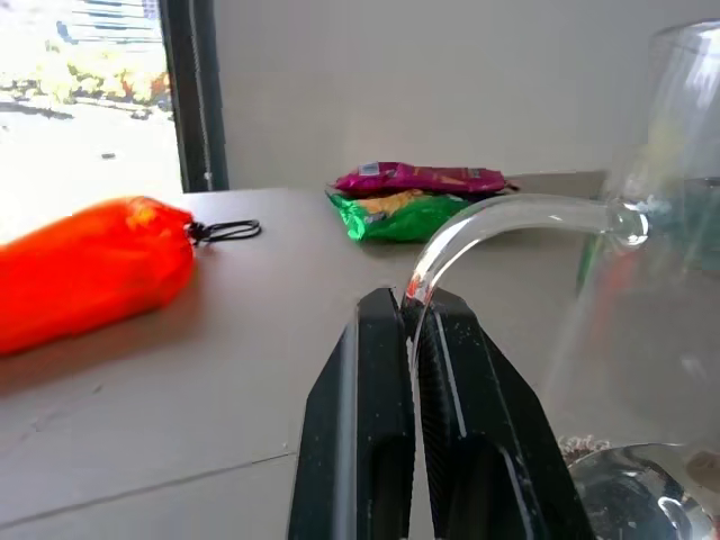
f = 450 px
Seen from the camera, pixel column 231, row 311 lies at a depth of 11.8 in.
The z-distance from the camera to pixel column 162, row 304 is 11.8 in.
The distance from the camera to pixel column 233, row 97 comes out to 24.3 in.
The estimated depth of pixel column 36, row 237 from the camera is 10.4 in.
Taking pixel column 388, row 308 as the reference, pixel column 163, row 465 is farther away by 4.3 in.
Pixel column 518, row 383 sits 2.7 in from the camera.
A straight line from pixel column 162, row 304 to pixel column 231, row 311 would be 1.8 in long.
